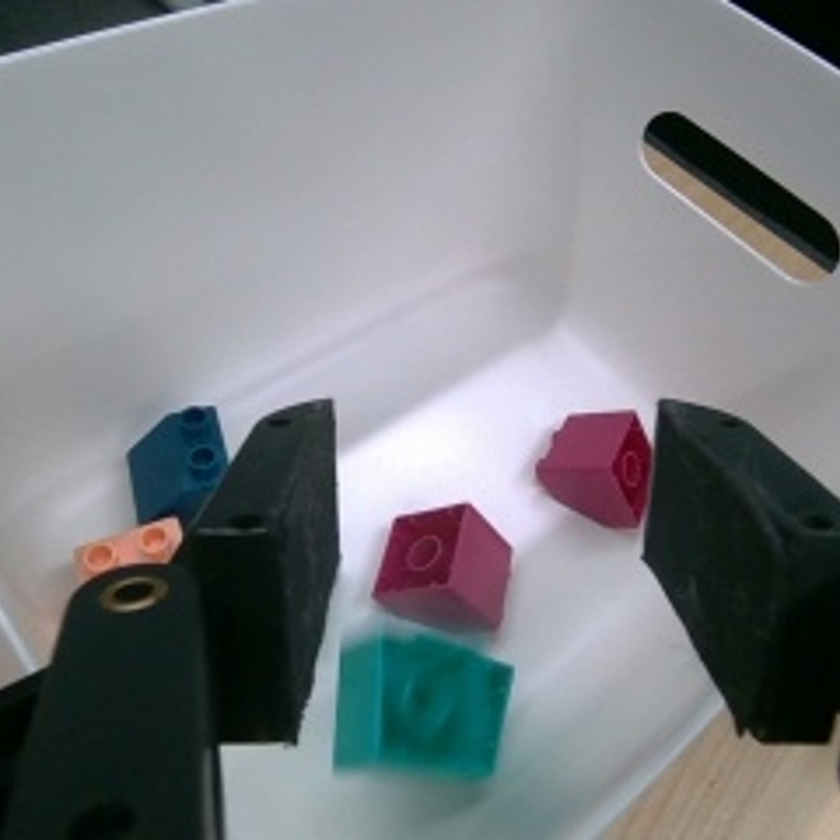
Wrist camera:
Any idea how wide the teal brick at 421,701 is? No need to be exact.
5 cm
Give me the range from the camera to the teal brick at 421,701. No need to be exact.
21 cm
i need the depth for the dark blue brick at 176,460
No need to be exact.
24 cm
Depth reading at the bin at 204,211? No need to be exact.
22 cm
